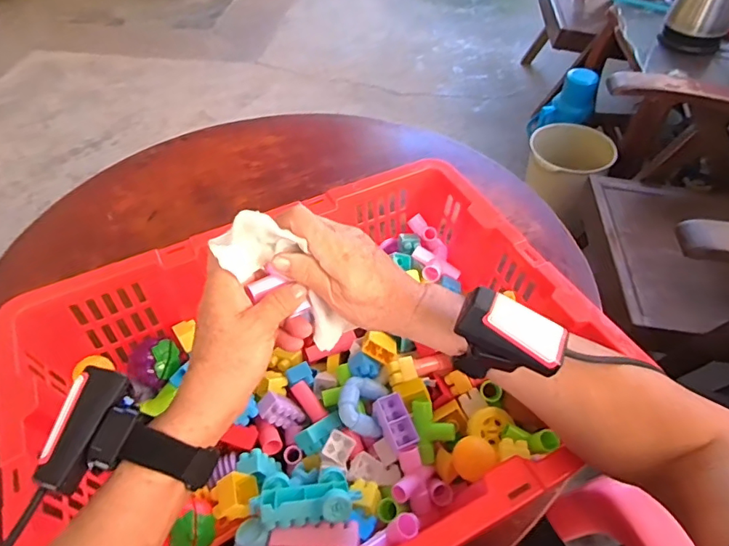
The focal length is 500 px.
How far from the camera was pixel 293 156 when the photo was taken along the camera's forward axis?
2.826 ft

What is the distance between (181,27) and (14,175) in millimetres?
1000

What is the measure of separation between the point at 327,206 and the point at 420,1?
2.21 metres

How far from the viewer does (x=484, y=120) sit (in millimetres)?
1779

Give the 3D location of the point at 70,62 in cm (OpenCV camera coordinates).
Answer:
(-117.6, -84.4, 200.1)

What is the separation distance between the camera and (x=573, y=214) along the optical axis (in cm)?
117.5

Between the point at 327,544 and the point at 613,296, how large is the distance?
0.76 m

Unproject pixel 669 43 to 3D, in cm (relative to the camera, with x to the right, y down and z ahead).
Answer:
(75.9, -57.2, 124.4)

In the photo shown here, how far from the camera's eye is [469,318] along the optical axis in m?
0.32

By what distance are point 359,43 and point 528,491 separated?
7.025 ft

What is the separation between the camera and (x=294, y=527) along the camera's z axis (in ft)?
1.31

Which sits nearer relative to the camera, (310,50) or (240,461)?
(240,461)

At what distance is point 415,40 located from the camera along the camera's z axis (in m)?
2.18

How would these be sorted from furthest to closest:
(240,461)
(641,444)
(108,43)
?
(108,43) → (240,461) → (641,444)

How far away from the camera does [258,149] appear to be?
34.02 inches

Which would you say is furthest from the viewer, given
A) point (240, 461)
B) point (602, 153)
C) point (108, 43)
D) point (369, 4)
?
point (369, 4)

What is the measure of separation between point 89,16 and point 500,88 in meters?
1.81

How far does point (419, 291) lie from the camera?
378 millimetres

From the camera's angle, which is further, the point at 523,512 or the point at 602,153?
the point at 602,153

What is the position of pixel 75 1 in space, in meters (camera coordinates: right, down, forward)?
(-1.313, -1.235, 2.278)

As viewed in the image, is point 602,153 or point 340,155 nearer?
point 340,155

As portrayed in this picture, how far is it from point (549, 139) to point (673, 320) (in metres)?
0.63

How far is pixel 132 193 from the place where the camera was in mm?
784
